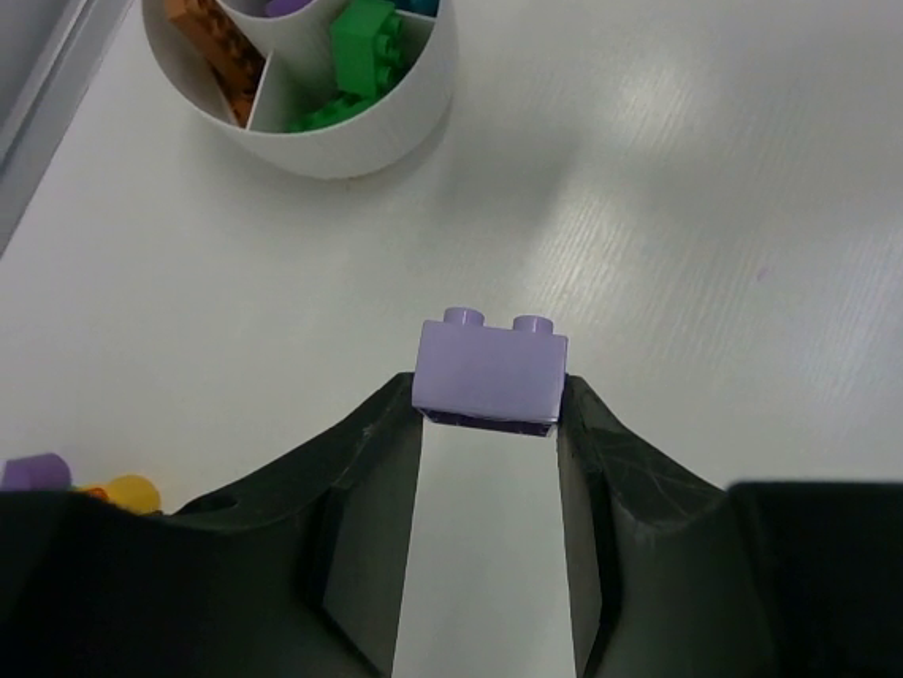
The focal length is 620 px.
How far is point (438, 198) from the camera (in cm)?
37.6
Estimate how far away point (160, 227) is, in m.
0.38
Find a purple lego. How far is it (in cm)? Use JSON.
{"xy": [491, 377], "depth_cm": 12.7}
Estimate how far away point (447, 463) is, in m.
0.36
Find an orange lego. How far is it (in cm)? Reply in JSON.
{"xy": [195, 13], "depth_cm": 28.5}
